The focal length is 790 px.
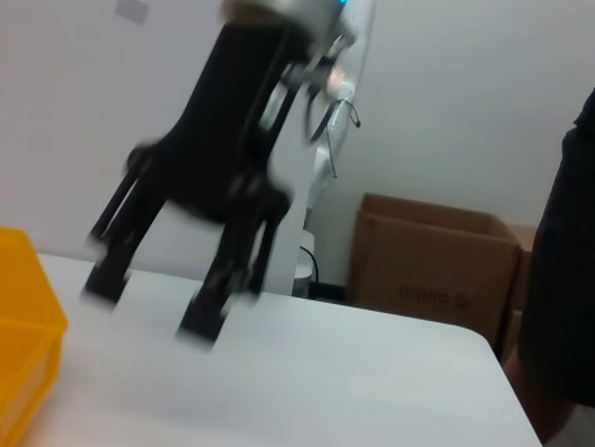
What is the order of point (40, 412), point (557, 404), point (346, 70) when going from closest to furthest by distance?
point (40, 412)
point (557, 404)
point (346, 70)

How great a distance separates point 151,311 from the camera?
2.338 ft

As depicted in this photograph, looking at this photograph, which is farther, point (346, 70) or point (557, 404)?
point (346, 70)

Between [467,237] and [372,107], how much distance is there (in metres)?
0.546

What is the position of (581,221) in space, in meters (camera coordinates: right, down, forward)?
(0.398, -0.003, 1.144)

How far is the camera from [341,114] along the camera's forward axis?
215.2cm

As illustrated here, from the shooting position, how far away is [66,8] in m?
0.747

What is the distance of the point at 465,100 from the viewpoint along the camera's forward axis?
268.2 cm

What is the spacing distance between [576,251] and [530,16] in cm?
166.1

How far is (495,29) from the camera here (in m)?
2.617

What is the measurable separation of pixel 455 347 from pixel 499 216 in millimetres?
2122

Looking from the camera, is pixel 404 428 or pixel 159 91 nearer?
pixel 404 428

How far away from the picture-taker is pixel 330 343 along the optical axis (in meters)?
0.712

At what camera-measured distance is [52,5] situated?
2.445 feet

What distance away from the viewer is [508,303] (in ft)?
8.477

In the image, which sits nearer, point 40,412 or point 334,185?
point 40,412

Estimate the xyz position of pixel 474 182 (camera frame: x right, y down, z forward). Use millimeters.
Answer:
(610, -142, 2771)

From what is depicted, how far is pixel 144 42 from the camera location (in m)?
0.760

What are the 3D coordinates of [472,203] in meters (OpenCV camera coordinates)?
(0.605, -0.071, 2.793)

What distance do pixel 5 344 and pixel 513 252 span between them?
2.177 meters

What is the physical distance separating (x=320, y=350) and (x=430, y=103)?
208.9 centimetres

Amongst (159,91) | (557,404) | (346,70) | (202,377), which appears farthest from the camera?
(346,70)

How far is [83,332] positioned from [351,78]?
1628 mm
